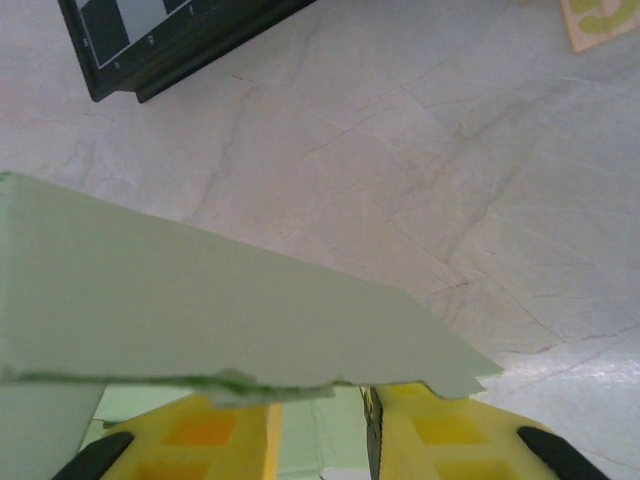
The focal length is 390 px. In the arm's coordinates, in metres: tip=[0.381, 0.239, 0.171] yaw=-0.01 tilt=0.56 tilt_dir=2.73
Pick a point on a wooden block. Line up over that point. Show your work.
Wooden block: at (594, 20)
Where the gripper would land: (458, 242)
Error right in the image ≈ 0.051 m
Error up in the image ≈ 0.104 m
Image right, in the arm's axes = (cos(yaw), sin(yaw)) = (cos(-0.01), sin(-0.01)) = (1.000, -0.010)
Image up, in the arm's axes = (-sin(yaw), cos(yaw)) = (0.010, 1.000)
Move = error right * image right + error up * image up = 0.051 * (1.000, -0.010) + 0.104 * (0.010, 1.000) = (0.052, 0.103) m
Target = tip + move = (0.381, 0.239) + (0.052, 0.103) = (0.433, 0.342) m
Distance to move = sqrt(0.052^2 + 0.103^2) = 0.115 m
Lined up before moving (within 0.02 m)? 0.115 >= 0.02, so no
